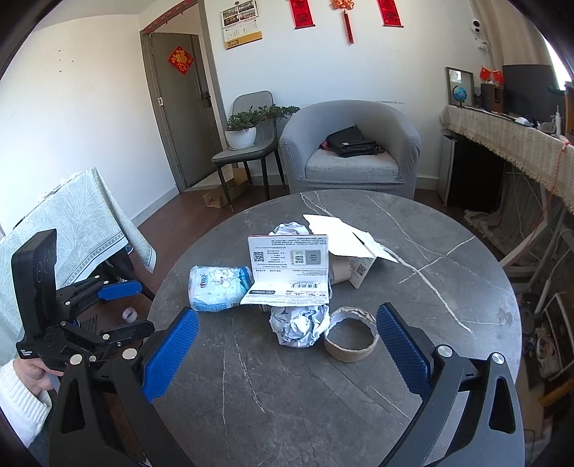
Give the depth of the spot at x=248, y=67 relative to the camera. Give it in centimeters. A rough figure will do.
130
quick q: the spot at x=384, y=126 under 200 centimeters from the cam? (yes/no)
Yes
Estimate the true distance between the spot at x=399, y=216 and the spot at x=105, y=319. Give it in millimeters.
1435
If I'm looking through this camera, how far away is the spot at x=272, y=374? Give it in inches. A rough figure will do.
7
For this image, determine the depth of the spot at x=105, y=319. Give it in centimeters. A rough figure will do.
89
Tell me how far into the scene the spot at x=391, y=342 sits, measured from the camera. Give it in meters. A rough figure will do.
0.09
